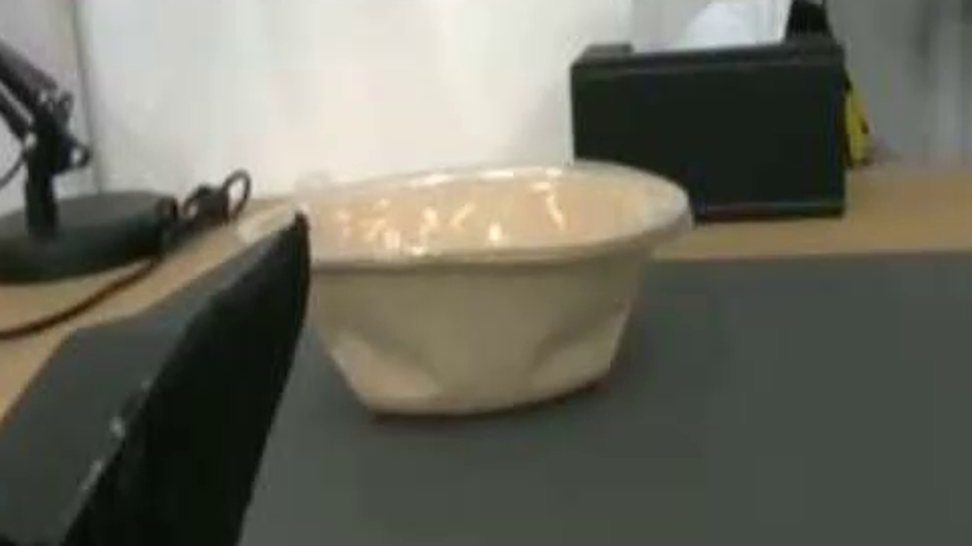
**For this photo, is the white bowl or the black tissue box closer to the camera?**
white bowl

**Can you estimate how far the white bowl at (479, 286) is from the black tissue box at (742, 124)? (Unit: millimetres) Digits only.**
338

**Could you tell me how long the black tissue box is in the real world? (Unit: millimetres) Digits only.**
194

